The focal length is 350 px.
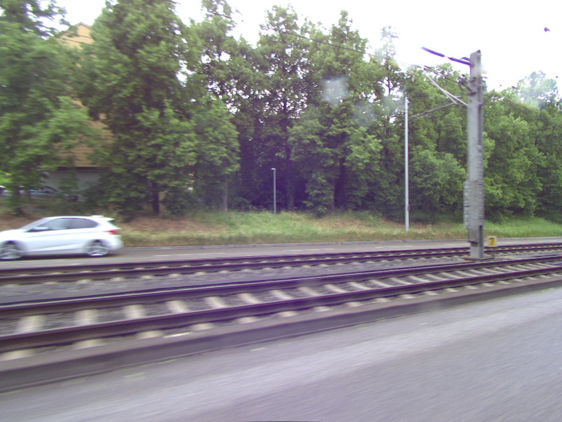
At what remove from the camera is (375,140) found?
24840 mm

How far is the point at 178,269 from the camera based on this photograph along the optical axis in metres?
8.92

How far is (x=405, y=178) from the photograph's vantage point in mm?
28026

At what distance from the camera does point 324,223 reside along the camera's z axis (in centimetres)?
2489

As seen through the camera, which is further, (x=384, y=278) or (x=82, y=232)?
(x=82, y=232)

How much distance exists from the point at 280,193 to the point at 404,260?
24109mm

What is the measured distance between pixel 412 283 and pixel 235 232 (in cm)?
1366

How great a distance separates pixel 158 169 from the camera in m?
18.8

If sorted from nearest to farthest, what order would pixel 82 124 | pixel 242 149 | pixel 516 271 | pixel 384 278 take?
pixel 384 278 → pixel 516 271 → pixel 82 124 → pixel 242 149

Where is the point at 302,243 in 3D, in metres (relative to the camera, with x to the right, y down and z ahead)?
(1.32, 1.85, 20.78)

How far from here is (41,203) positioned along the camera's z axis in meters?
23.1

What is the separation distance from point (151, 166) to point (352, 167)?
15533 millimetres

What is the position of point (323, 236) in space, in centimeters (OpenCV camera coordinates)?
(273, 158, 2237)

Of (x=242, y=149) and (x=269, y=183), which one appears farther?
(x=269, y=183)

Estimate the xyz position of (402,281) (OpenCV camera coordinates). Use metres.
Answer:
(2.81, 1.56, 8.00)

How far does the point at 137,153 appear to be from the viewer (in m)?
19.7

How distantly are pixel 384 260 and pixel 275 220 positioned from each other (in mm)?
13188

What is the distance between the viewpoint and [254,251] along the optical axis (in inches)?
568

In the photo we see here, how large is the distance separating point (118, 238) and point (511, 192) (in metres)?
40.5

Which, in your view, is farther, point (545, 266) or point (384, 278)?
point (545, 266)

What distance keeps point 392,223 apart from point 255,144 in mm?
15834

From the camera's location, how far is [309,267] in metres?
9.83

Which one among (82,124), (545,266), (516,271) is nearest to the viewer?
(516,271)
